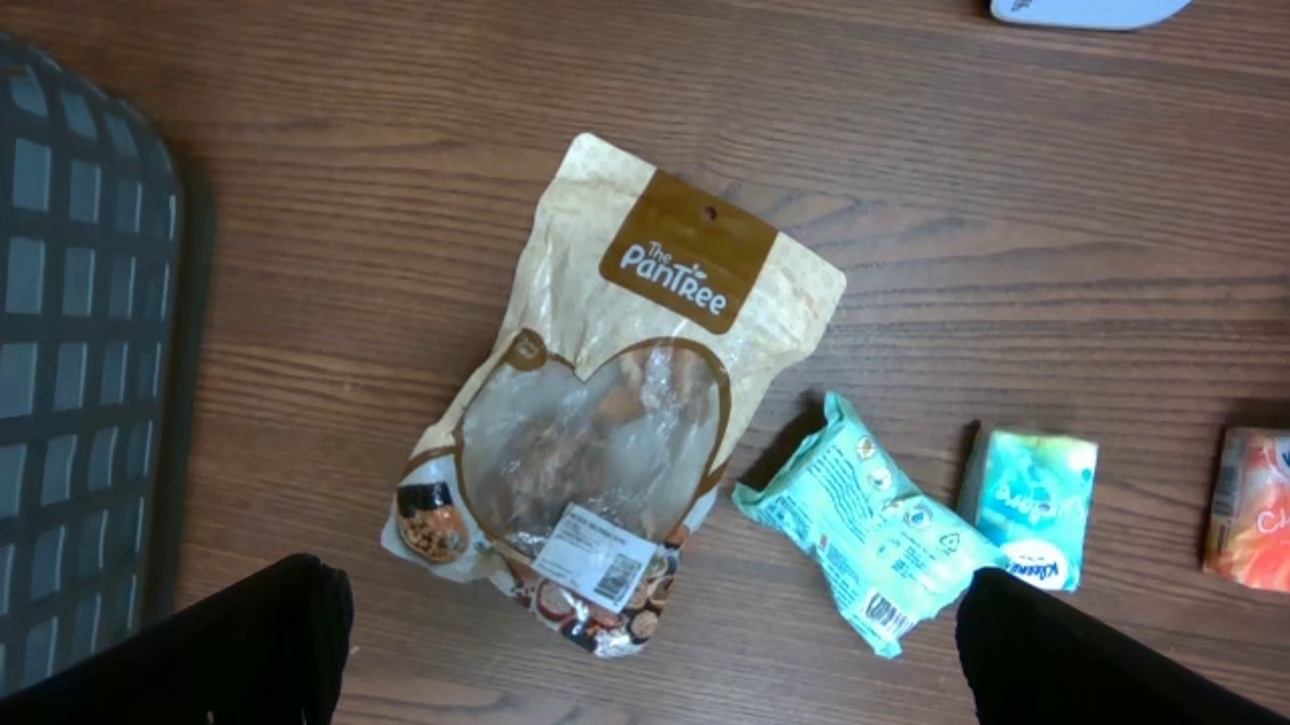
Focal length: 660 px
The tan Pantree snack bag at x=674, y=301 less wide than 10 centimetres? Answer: No
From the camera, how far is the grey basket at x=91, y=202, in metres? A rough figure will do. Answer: Roughly 0.25 metres
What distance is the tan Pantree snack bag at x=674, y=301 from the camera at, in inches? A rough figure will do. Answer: Roughly 12 inches
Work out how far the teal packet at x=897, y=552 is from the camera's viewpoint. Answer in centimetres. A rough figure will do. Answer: Roughly 31 centimetres
